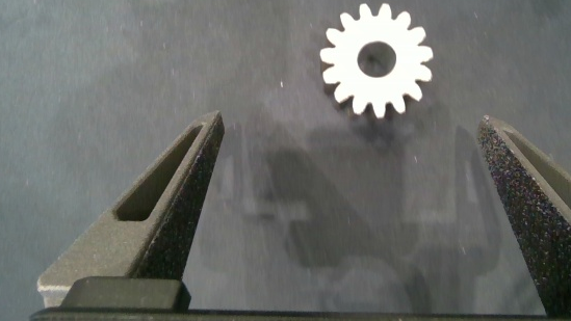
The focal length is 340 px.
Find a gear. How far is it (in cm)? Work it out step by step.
Pixel: (377, 91)
Edges: (323, 61), (424, 61)
Span in pixels = 424 - 323 = 101 px
Actual span ≈ 3.8 cm
Distance = focal length × actual span / span in pixels = 340 × 3.8 / 101 = 12.8 cm
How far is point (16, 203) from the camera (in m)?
0.145
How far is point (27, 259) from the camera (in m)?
0.144
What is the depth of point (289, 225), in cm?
14.8
